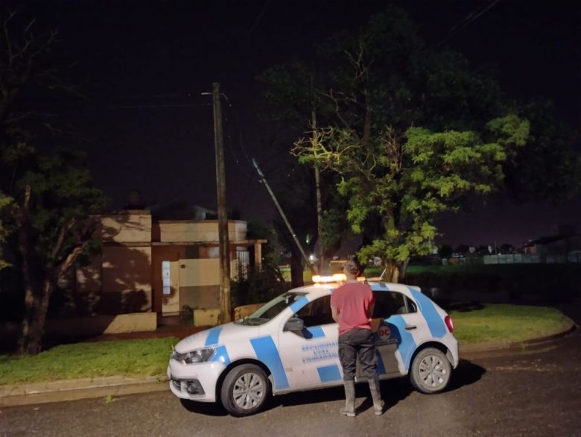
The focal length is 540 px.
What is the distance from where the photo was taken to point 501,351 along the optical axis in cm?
1025

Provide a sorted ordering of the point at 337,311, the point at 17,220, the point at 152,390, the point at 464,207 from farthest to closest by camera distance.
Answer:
the point at 464,207 > the point at 17,220 > the point at 152,390 > the point at 337,311

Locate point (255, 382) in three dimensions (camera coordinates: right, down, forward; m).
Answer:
(-0.41, 1.94, 6.42)

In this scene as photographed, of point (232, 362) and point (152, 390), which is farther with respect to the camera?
point (152, 390)

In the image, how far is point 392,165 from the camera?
1352 cm

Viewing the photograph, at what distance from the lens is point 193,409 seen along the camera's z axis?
22.1ft

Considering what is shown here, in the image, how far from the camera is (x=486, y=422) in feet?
18.8

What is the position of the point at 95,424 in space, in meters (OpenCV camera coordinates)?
(-2.27, 2.40, 6.31)

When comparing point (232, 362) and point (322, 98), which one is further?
point (322, 98)

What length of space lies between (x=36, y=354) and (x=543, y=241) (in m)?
76.6

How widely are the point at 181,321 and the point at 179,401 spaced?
921cm

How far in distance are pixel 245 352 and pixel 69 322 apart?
9450mm

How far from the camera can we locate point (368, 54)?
14.2m

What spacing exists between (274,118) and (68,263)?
7277mm

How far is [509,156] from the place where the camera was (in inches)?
596

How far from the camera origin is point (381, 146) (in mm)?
13562

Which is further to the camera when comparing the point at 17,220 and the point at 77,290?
the point at 77,290

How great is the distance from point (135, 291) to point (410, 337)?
38.9 ft

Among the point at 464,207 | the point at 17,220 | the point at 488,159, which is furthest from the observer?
the point at 464,207

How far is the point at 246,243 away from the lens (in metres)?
18.9

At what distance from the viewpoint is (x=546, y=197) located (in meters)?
16.6

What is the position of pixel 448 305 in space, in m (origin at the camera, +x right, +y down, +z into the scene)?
(5.35, 2.93, 18.28)

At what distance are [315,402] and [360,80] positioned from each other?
9.76m
